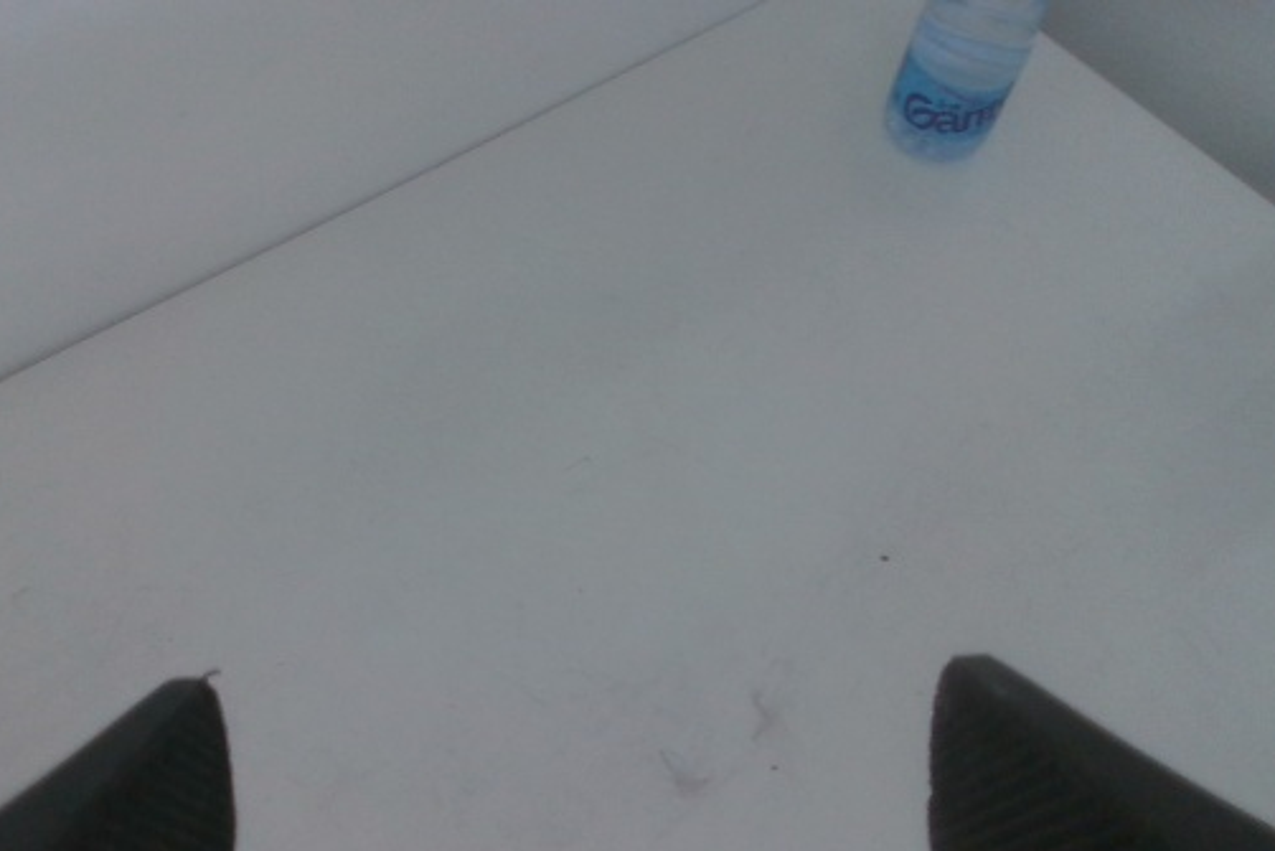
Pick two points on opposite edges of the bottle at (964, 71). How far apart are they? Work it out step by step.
True size ≈ 6.2 cm
Edge pixels: (907, 48), (1008, 89)
Size in the image = √((1008 - 907)² + (89 - 48)²) = 109 px
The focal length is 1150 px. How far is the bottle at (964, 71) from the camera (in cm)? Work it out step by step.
Distance from the camera = focal length · true size / size in the image = 1150 · 6.2 / 109 = 65.4 cm
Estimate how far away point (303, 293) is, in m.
0.662
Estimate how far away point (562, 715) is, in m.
0.530
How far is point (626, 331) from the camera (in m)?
0.654
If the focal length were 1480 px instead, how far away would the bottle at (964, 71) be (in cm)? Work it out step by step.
Distance from the camera = focal length · true size / size in the image = 1480 · 6.2 / 109 = 84.2 cm
